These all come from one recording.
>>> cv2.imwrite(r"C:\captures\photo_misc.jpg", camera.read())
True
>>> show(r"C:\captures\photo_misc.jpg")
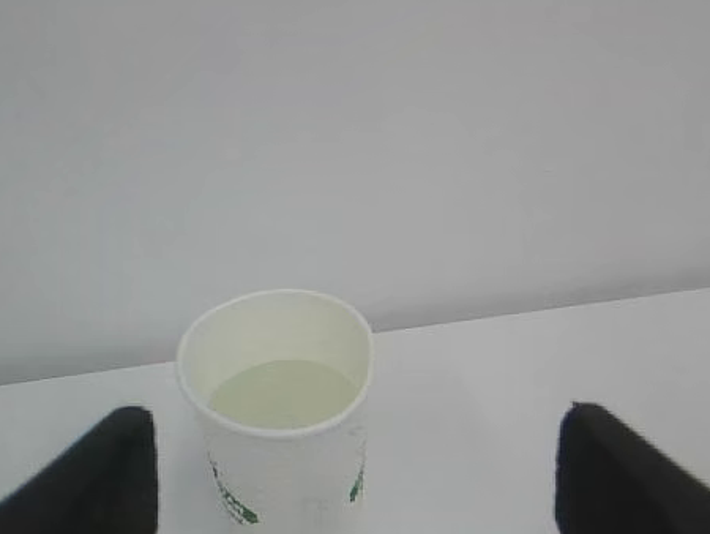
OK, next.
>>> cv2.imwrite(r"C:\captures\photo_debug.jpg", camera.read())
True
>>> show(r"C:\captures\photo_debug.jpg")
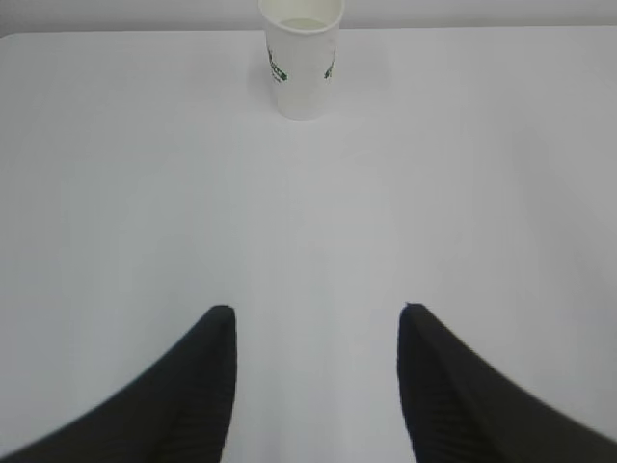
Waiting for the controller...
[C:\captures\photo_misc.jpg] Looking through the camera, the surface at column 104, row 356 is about 0.513 m away.
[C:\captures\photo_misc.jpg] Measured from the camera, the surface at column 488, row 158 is 0.480 m away.
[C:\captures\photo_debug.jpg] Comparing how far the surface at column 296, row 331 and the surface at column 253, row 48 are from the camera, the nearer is the surface at column 296, row 331.
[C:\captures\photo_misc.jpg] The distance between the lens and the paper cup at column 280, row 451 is 0.279 m.
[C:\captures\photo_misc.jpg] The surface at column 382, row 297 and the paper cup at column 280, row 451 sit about 0.258 m from each other.
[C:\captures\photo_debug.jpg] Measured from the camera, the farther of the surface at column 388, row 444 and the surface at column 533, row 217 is the surface at column 533, row 217.
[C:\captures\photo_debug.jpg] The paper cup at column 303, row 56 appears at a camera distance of 0.446 m.
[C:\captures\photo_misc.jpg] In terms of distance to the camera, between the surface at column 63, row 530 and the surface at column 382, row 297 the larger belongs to the surface at column 382, row 297.
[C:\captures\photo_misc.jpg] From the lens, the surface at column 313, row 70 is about 0.422 m away.
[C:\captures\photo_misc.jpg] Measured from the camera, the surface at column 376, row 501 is 0.392 m away.
